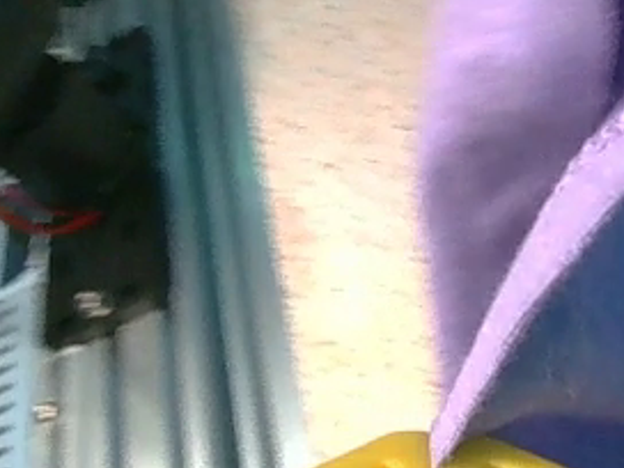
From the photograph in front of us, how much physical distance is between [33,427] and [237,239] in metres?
0.121

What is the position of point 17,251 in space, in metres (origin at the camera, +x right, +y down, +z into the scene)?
(-0.154, 0.008, 0.500)

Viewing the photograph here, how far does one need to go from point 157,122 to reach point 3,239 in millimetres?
105

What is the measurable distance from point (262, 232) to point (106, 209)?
93mm

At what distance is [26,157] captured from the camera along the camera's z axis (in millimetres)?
419

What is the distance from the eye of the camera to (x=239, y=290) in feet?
1.314

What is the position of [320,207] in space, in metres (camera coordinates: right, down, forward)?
(0.004, -0.012, 0.399)

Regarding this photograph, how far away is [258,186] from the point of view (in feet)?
1.401

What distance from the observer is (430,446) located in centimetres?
8.7

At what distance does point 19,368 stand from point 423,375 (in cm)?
21.3

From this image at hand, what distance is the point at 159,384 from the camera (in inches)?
15.65

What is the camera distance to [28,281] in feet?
1.579

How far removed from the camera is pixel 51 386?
431 mm

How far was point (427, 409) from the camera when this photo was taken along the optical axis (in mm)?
323

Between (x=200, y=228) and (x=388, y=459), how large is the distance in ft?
1.161

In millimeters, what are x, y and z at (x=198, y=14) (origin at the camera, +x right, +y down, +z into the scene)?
(-66, -129, 529)

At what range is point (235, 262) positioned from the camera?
16.17 inches
